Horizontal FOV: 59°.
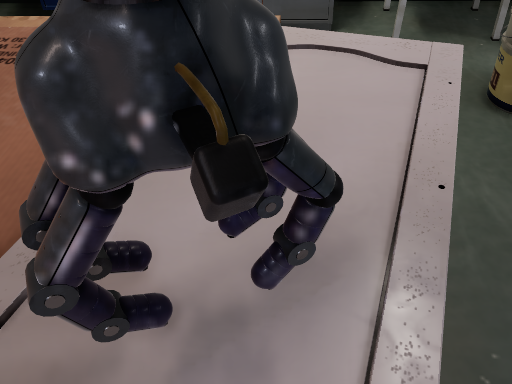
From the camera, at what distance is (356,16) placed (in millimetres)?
2638

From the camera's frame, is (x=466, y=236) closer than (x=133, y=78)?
No

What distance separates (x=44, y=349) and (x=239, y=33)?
0.25 meters

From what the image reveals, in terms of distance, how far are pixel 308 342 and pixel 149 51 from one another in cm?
22.3

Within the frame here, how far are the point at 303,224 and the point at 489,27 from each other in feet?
8.78

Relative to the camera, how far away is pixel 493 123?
1792 mm

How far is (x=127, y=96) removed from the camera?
0.16m

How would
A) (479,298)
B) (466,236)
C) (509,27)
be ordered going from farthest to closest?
(509,27), (466,236), (479,298)

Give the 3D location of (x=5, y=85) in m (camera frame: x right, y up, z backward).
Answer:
(-0.334, 0.142, -0.608)

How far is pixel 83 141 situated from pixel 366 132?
0.36 meters

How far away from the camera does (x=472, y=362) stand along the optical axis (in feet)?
3.53

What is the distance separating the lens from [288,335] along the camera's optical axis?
0.31m

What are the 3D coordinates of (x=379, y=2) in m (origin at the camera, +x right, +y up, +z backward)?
(0.754, 1.157, -2.784)

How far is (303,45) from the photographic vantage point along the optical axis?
0.63 metres

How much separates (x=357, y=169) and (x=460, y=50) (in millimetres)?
286

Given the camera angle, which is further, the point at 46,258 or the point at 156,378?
the point at 156,378

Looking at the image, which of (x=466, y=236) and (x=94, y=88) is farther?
(x=466, y=236)

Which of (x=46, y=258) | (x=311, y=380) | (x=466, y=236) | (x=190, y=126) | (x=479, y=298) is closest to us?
(x=190, y=126)

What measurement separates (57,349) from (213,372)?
108mm

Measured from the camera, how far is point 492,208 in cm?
144.8

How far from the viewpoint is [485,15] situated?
8.446 feet

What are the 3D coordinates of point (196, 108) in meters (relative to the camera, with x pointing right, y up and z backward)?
(-0.021, 0.030, -0.163)

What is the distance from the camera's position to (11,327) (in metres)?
0.32
